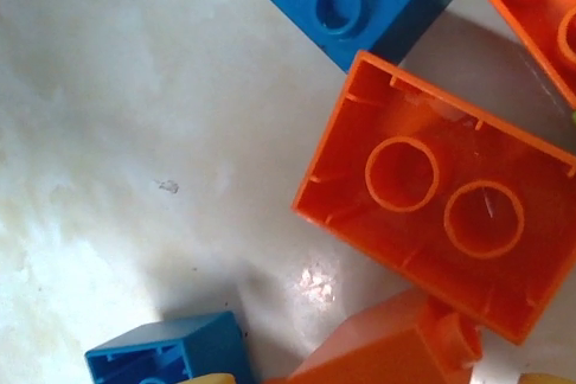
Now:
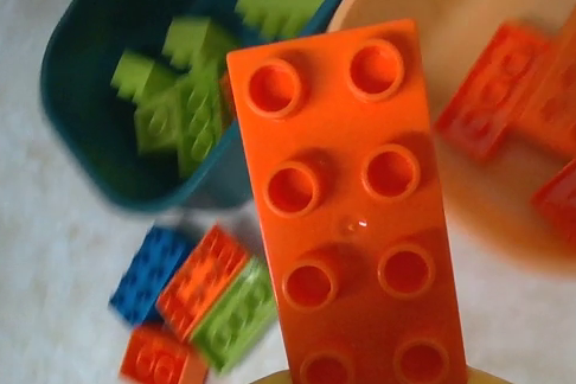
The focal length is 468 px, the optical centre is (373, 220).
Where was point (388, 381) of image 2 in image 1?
moved
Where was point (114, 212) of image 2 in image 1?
out of view
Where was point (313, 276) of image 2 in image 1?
moved
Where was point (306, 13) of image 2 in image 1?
out of view
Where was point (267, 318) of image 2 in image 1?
out of view
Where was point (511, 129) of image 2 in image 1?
out of view
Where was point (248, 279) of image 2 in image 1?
out of view
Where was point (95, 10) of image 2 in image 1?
out of view
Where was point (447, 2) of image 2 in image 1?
out of view
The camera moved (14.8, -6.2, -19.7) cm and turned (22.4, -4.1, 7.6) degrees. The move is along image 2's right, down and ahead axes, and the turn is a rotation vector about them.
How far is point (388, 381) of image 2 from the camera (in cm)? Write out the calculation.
Same point in image 1: it moved, so can't triangulate
Depth ≈ 8.5 cm
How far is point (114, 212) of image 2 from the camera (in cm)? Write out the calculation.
Same point in image 1: out of view, so can't triangulate
Depth ≈ 33.4 cm
